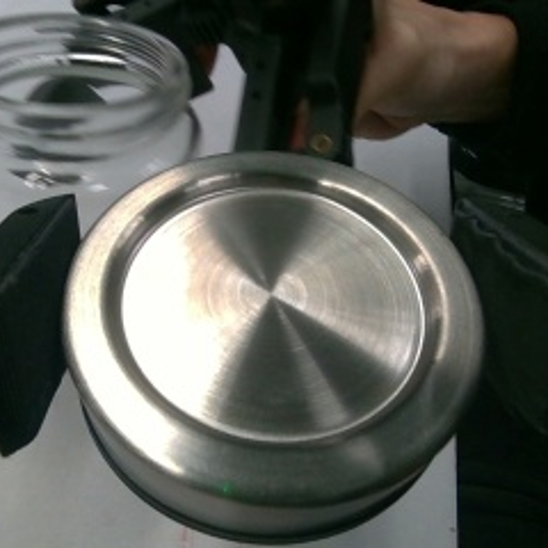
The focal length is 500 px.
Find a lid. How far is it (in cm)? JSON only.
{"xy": [275, 320], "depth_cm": 7.7}
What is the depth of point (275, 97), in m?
0.149
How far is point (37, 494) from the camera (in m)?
0.204
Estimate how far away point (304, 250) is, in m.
0.084
